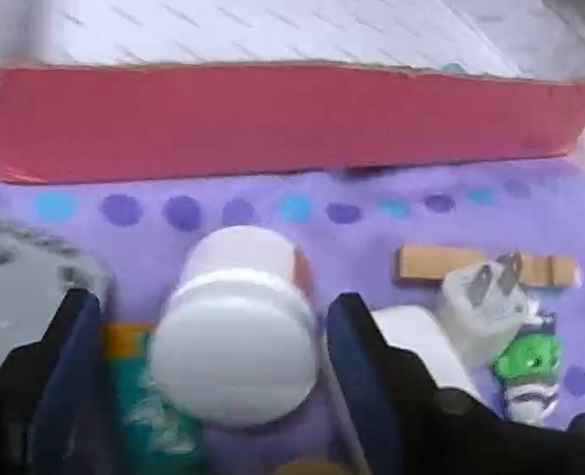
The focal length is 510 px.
the spot at (92,301) vs the open red box at (290,121), which is further away
Reply in plain English. Don't guess: give 'null' if it isn't shown.
My answer is the open red box at (290,121).
the spot at (339,442) vs the spot at (533,269), which is further away
Reply in plain English.
The spot at (533,269) is further.
Depth of the white bottle from the viewer? Reply in plain English. Don't guess: give 'null' if it isn't shown.
It's roughly 11.8 centimetres from the lens.
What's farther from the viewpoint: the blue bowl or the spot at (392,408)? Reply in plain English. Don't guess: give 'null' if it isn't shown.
null
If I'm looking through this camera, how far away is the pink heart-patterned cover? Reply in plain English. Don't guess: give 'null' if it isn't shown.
null
Where in the image do you see a green packet, and how far from the camera (in centimeters)? Don't guess: give 'null' if it isn't shown.
(167,441), 12.3 centimetres
